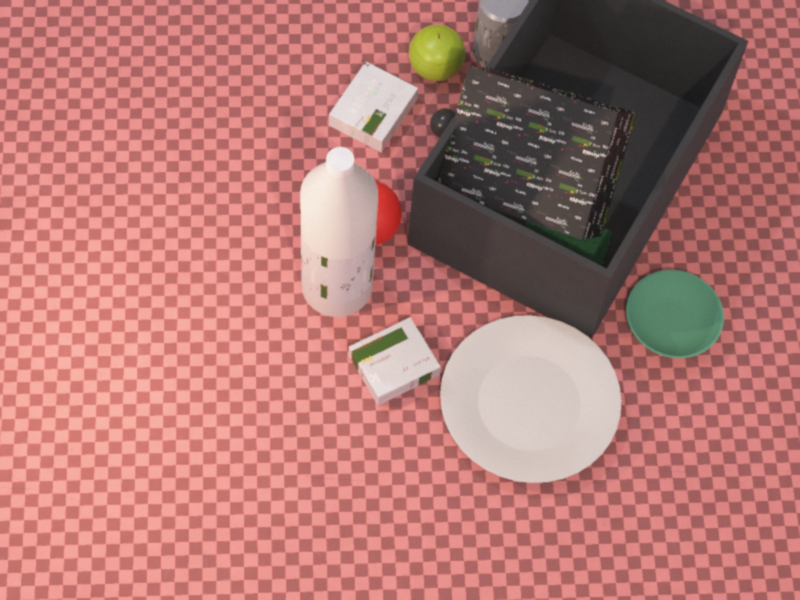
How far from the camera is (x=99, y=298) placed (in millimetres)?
2349

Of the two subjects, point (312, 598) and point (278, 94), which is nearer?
point (312, 598)

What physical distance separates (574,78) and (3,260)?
77.5cm

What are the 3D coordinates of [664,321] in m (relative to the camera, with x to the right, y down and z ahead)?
(0.327, 0.027, 2.363)

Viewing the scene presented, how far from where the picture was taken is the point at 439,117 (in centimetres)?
243.8

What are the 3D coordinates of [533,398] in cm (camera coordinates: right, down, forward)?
(16.1, 11.9, 231.0)

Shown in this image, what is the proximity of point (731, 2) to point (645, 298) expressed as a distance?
475 millimetres

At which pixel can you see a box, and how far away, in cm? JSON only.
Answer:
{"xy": [373, 106], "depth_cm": 245.1}

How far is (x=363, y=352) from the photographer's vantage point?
90.64 inches

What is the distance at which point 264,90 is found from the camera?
8.168ft

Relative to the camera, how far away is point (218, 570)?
2204mm

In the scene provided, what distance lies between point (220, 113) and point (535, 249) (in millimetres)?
492

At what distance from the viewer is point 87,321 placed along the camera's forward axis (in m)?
2.33

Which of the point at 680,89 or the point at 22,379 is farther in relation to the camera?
the point at 680,89

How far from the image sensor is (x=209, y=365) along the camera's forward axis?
7.599 feet

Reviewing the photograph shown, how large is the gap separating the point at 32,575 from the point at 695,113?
103.0cm

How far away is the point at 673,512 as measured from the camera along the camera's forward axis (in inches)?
88.89

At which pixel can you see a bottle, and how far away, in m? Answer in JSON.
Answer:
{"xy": [338, 235], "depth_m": 2.158}
